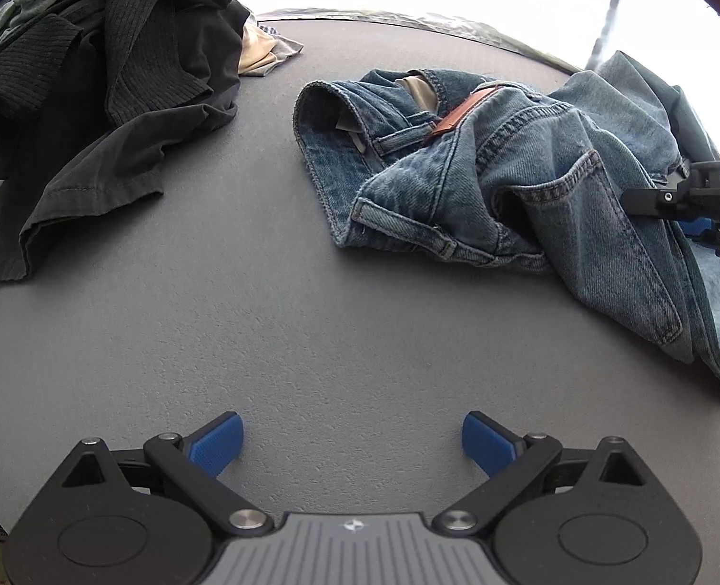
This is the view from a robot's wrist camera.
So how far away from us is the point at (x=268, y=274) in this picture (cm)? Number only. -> 19.3
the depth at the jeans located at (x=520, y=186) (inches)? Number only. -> 6.7
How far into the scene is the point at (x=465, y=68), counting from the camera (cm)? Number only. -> 38.0
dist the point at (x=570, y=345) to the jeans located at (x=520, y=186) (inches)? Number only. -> 3.7
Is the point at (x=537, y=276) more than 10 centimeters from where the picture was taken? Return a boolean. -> True
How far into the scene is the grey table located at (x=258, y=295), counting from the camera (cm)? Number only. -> 18.5
